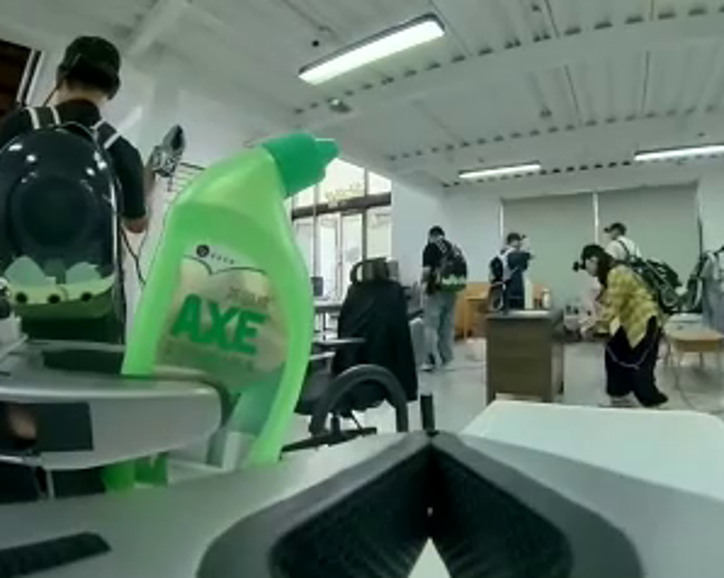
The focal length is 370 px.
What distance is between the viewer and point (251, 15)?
2.235m

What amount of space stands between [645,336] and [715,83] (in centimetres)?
262.4

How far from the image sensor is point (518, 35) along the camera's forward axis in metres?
2.206

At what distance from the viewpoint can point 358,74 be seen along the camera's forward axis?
3.000 metres

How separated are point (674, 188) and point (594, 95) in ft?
6.398

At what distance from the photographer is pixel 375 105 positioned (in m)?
3.236

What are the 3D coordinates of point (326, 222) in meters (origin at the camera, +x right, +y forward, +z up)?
(-0.488, 4.923, 0.897)

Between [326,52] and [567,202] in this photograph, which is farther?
[567,202]

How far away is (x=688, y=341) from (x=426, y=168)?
11.995 feet

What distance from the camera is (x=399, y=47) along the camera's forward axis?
81.99 inches

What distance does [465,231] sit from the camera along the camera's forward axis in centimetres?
508.4

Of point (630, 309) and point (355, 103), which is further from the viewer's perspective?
point (355, 103)

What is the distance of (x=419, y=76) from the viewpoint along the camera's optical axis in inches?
114.07

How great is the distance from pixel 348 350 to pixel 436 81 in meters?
2.453

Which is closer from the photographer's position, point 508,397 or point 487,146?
point 508,397

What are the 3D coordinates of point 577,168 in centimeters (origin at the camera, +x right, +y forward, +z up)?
(281.4, 412.5, 158.6)

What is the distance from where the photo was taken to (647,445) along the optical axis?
0.742 metres

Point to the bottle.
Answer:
[227, 287]
